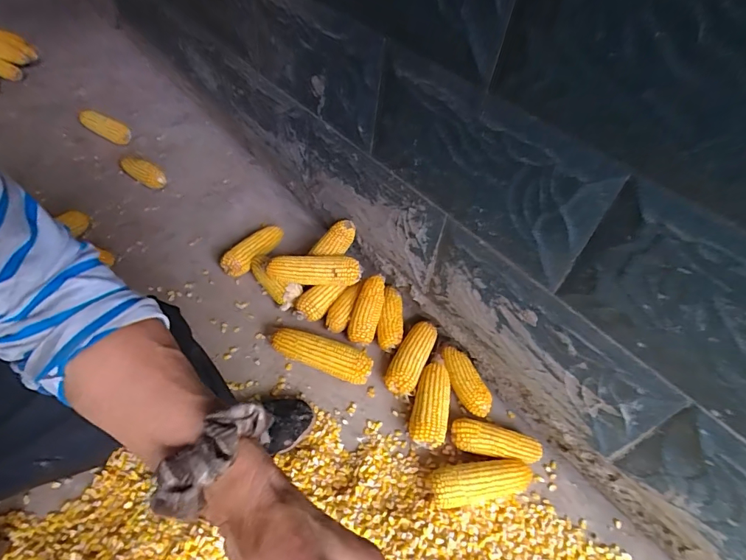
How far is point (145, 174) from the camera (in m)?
1.091
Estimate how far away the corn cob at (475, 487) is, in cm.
67.8
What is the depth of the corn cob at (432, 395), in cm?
76.5
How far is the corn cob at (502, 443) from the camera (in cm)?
72.5
